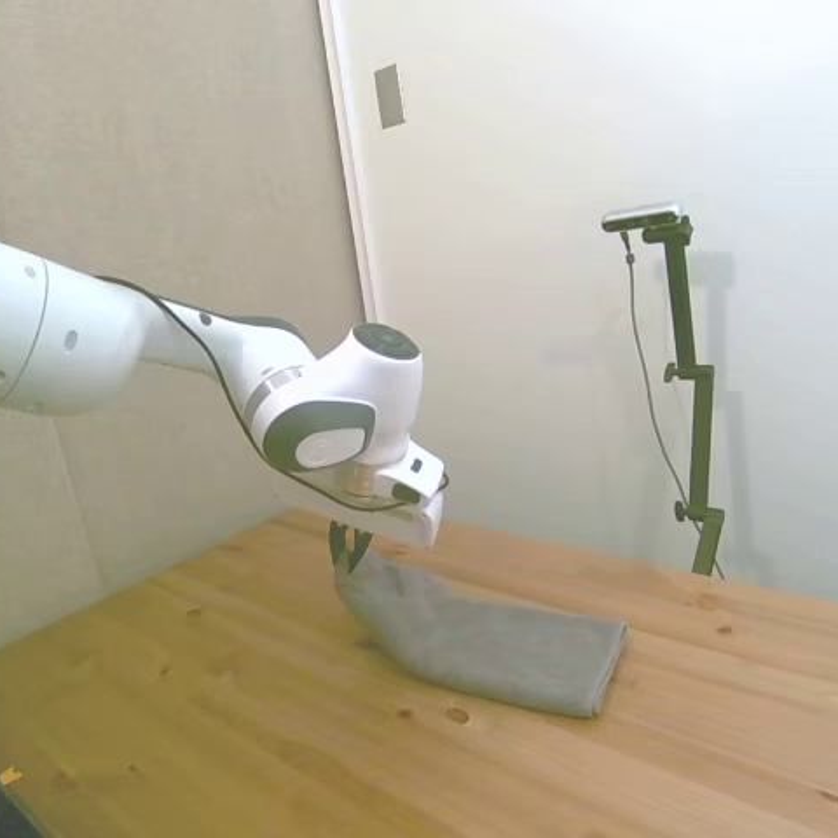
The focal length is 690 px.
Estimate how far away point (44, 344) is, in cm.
44.5
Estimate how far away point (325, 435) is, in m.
0.63
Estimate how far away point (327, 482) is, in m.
0.78
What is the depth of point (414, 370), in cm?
66.5
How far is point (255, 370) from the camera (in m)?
0.66
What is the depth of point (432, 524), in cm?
76.0
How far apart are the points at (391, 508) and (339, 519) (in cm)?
7.1
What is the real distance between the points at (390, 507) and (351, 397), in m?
0.18
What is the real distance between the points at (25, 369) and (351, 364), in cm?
27.3
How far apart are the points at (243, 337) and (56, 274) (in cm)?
22.5
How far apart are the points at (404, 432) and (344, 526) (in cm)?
17.4
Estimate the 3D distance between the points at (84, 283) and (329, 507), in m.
0.39
